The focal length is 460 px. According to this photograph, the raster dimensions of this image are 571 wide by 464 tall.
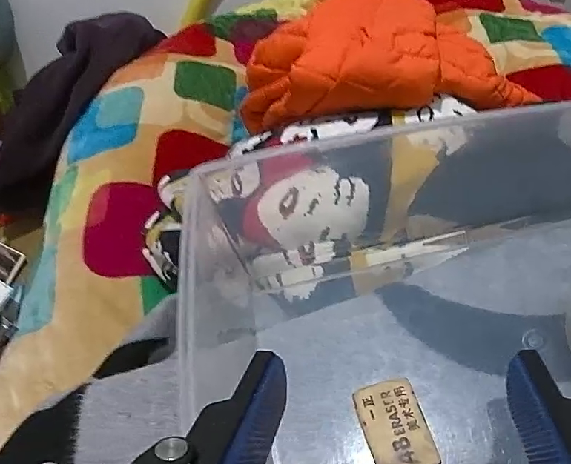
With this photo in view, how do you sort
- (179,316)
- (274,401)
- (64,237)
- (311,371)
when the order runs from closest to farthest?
1. (274,401)
2. (179,316)
3. (311,371)
4. (64,237)

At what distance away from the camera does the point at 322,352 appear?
0.20 metres

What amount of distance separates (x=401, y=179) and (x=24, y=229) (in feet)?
2.76

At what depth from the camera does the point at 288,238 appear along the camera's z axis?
21.9cm

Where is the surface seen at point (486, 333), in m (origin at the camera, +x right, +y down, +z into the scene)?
(0.090, 0.047, 0.189)

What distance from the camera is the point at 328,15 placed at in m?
0.46

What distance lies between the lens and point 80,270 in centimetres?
47.7

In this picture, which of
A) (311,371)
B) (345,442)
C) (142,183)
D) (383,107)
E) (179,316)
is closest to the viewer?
(179,316)

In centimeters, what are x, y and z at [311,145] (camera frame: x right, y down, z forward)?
(1.0, -3.6, 18.8)

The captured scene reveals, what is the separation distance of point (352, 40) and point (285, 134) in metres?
0.11

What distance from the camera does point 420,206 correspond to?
0.21 metres

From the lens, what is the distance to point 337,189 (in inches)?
7.93

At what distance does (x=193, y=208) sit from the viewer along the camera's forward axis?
0.570 ft

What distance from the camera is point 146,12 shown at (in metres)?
1.48

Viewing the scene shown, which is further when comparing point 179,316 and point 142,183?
point 142,183

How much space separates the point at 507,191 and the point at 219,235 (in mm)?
143

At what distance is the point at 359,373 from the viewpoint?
19.2 cm

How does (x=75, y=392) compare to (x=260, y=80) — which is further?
(x=260, y=80)

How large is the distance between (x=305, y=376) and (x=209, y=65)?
0.66 m

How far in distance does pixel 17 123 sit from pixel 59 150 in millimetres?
123

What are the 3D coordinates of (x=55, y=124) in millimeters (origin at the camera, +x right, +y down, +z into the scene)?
(-409, -180, 705)

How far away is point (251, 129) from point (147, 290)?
201 millimetres

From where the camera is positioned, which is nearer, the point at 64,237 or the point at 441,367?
the point at 441,367
